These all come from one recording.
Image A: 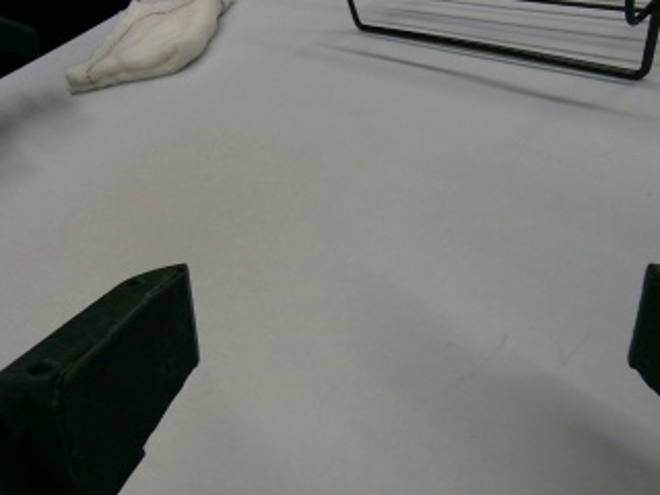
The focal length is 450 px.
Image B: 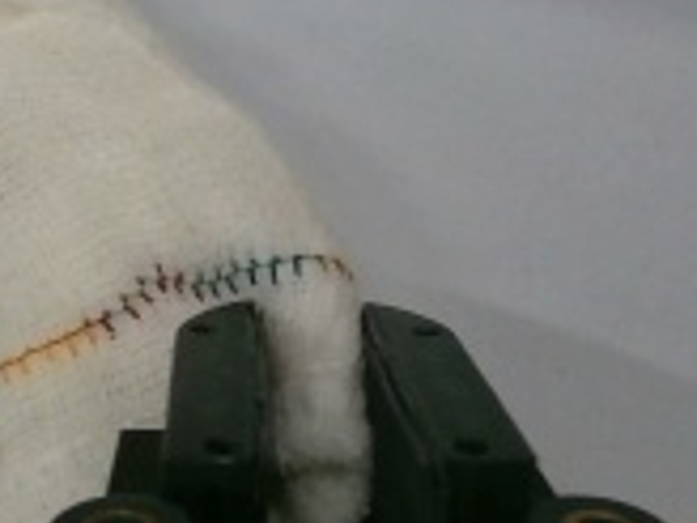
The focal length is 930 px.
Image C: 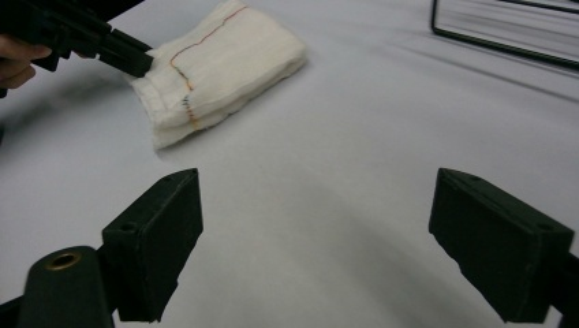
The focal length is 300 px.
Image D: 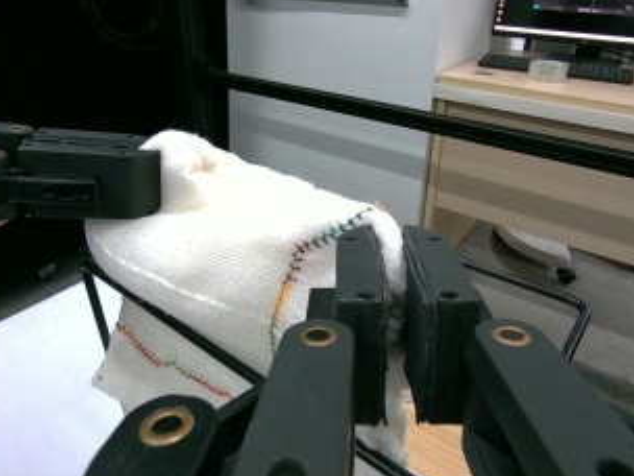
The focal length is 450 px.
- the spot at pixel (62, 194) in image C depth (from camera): 221 millimeters.
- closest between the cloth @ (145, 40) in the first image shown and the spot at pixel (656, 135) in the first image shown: The spot at pixel (656, 135) in the first image shown.
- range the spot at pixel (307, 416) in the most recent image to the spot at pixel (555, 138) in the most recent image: 950 millimeters.
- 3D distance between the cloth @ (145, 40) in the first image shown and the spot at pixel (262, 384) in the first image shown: 368 millimeters.
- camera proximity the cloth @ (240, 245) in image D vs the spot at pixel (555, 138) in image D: The cloth @ (240, 245) in image D.
